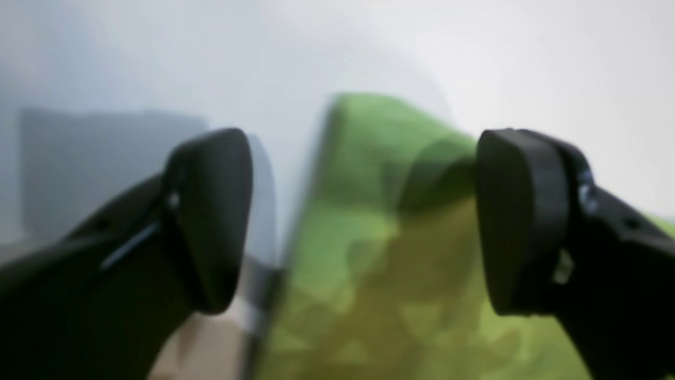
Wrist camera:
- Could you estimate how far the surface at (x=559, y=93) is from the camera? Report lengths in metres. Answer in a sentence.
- It's roughly 0.119 m from the lens.
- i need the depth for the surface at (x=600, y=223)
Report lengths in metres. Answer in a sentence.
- That's 0.070 m.
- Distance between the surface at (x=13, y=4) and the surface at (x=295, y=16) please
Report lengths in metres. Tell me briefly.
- Roughly 0.070 m.
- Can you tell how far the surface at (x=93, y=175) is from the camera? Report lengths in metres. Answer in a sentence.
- Its depth is about 0.121 m.
